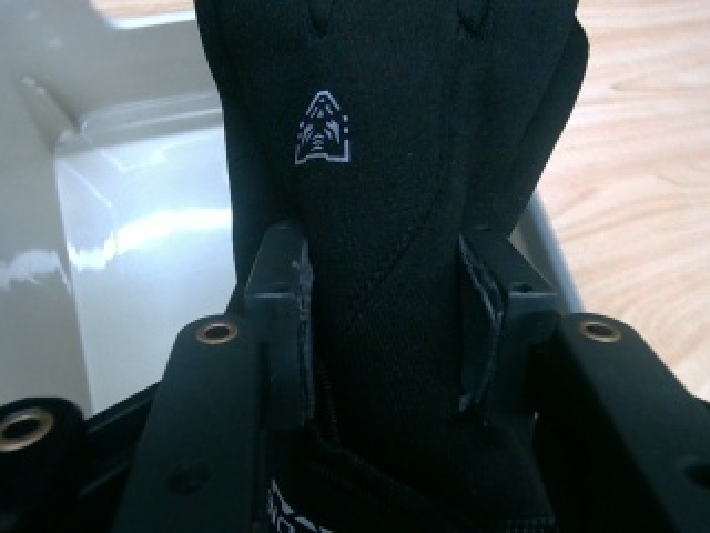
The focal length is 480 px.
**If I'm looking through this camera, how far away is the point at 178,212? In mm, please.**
237 millimeters from the camera.

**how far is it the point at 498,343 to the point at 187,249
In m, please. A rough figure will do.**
I get 0.19 meters.

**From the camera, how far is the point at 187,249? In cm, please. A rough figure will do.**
23 centimeters, roughly.

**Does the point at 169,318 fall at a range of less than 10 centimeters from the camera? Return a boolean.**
false

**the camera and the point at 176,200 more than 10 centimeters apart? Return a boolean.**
true

